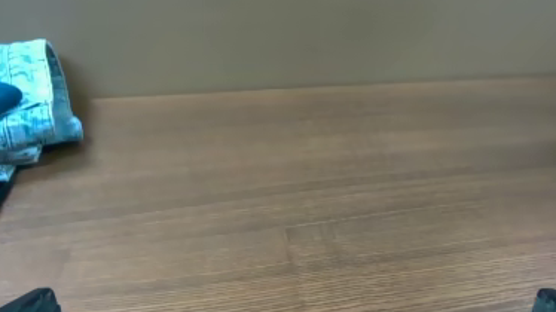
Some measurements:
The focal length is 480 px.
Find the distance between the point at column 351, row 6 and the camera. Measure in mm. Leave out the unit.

582

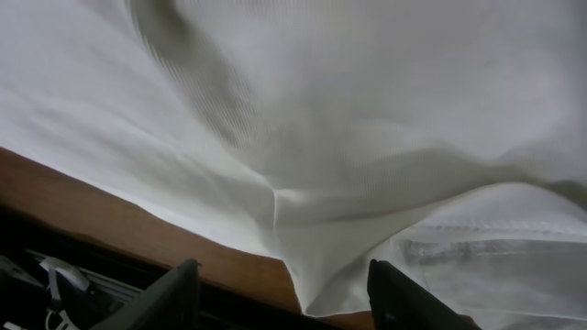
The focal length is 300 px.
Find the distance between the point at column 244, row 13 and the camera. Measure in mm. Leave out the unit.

68

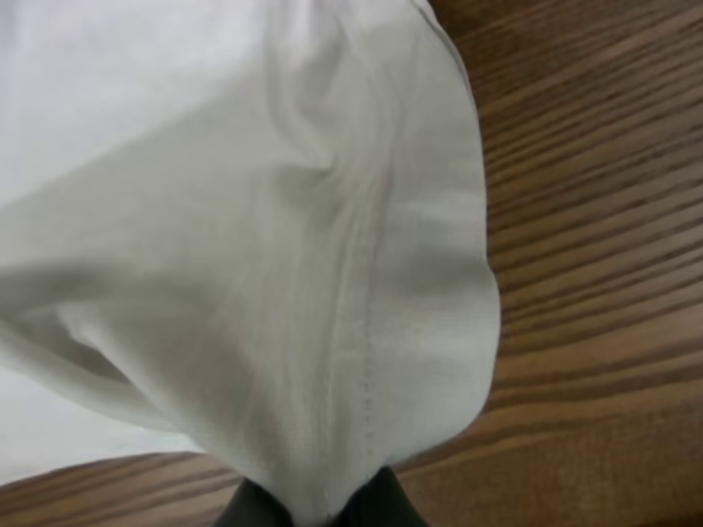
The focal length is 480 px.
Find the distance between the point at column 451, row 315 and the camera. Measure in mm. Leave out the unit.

202

